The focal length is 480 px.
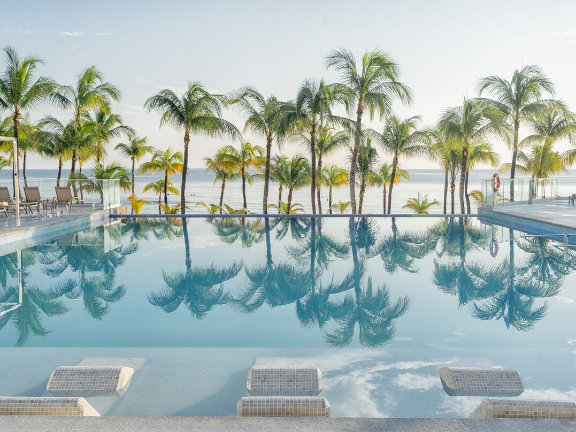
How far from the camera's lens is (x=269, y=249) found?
10809 millimetres

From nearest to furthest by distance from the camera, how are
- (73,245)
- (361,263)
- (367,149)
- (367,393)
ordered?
1. (367,393)
2. (361,263)
3. (73,245)
4. (367,149)

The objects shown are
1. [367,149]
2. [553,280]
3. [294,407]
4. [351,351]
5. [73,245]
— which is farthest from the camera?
[367,149]

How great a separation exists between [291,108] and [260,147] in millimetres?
10018

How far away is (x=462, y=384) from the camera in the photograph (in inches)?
151

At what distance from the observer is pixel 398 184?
72.6 meters

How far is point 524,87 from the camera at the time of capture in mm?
18362

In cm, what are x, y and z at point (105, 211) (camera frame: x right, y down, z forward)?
(-616, -15, 1606)

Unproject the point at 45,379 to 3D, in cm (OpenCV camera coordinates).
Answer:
(-208, 140, 409)

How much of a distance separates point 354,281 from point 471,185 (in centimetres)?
6418

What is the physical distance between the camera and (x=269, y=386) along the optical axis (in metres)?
3.76

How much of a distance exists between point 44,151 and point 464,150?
17.9 metres

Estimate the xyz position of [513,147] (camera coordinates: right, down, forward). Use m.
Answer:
(8.95, -2.71, 19.13)

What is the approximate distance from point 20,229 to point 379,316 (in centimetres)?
913

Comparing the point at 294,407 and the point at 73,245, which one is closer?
the point at 294,407

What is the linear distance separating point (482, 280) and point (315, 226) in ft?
23.1

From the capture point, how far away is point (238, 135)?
1886 centimetres

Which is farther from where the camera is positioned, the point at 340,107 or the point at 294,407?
the point at 340,107

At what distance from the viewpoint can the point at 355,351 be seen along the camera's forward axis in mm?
4863

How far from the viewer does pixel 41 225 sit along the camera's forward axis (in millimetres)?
11943

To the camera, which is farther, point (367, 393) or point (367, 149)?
point (367, 149)

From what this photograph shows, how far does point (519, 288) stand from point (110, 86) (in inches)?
737

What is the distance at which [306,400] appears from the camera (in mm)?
3050
